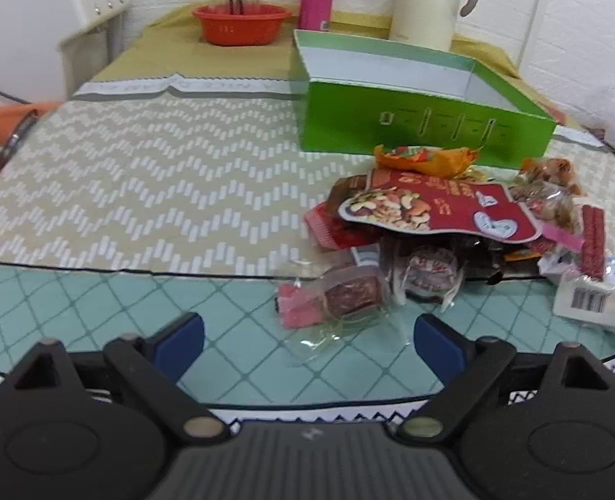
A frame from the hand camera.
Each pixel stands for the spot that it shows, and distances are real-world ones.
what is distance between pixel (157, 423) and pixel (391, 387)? 14.4 cm.
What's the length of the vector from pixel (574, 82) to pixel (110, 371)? 120.2 cm.
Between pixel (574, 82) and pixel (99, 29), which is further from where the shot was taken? Pixel (574, 82).
